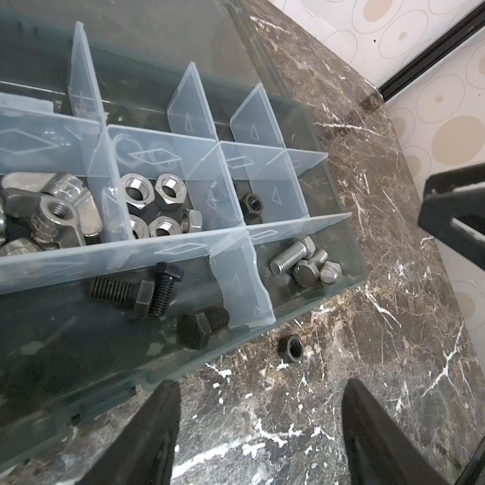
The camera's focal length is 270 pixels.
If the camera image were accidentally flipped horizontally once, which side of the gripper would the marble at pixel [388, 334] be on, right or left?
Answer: Left.
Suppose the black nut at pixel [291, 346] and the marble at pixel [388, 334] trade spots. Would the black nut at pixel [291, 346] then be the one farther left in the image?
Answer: No.
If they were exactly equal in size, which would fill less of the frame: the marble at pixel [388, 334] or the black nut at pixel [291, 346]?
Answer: The marble.
